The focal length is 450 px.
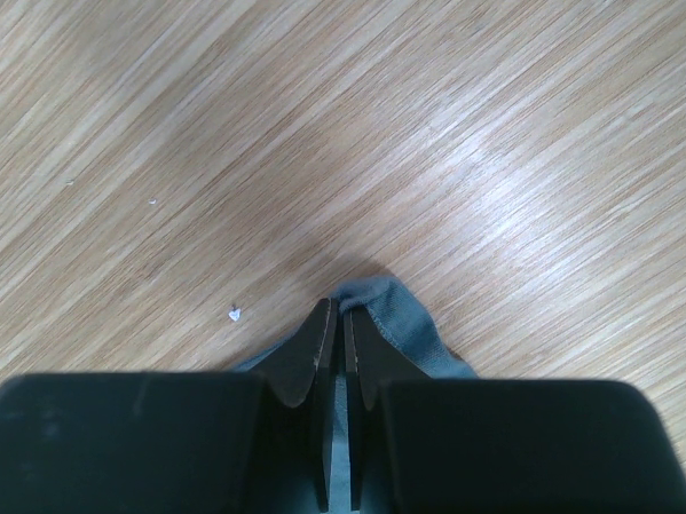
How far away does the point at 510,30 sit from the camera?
0.411ft

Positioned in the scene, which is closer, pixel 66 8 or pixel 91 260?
pixel 66 8

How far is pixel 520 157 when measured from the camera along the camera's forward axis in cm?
13.6

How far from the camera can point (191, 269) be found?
0.150 m

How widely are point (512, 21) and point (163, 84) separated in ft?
0.335

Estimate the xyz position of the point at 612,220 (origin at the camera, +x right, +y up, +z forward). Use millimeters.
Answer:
(86, 12, 141)

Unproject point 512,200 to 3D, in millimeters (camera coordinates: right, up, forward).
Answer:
(53, 18, 140)

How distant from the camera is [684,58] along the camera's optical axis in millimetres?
127

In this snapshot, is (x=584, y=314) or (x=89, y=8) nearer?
(x=89, y=8)

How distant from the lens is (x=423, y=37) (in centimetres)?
12.6

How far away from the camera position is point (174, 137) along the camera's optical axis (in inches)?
5.37

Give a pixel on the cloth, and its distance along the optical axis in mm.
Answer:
(409, 316), 151 mm

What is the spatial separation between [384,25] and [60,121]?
0.332 feet

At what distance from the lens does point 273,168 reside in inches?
5.47

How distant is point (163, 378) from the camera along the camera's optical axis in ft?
0.116

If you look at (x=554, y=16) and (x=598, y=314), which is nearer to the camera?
(x=554, y=16)

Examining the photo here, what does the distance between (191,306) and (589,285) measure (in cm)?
13.5

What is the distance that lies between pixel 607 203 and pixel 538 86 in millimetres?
43
